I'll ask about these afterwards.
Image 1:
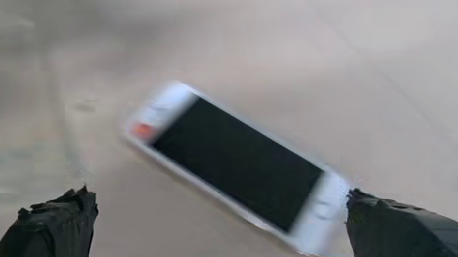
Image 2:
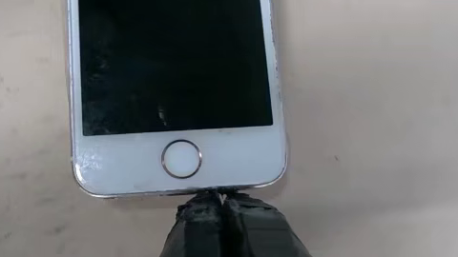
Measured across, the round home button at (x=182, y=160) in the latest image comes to 1.0 cm.
